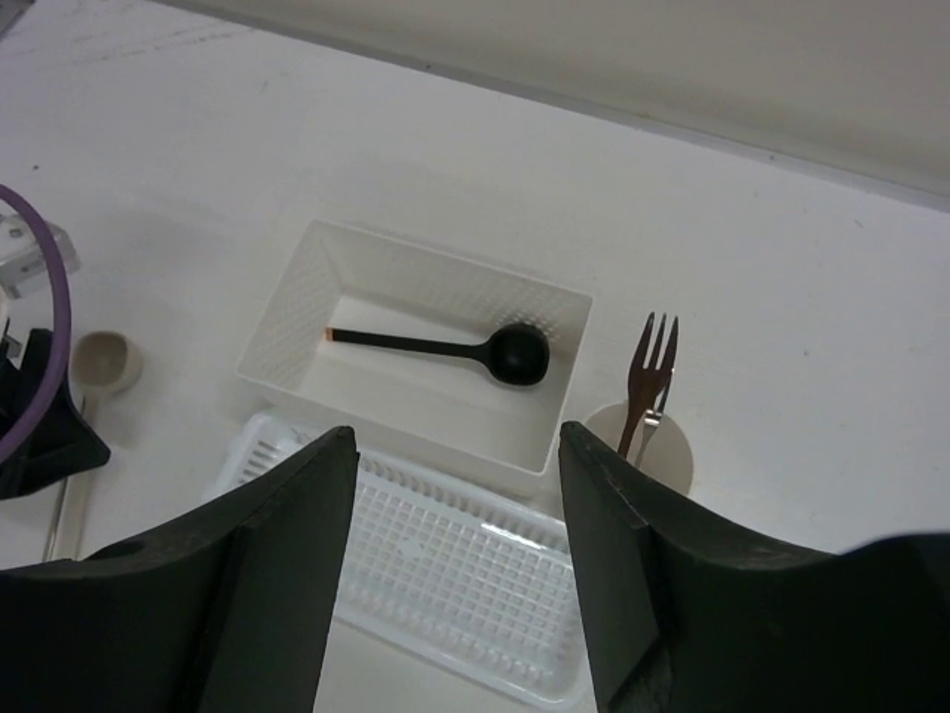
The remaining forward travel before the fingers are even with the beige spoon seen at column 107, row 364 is 8.2 in.
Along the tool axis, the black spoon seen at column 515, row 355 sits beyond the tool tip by 7.7 in.
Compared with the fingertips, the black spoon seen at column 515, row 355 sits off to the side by 1.3 in right.
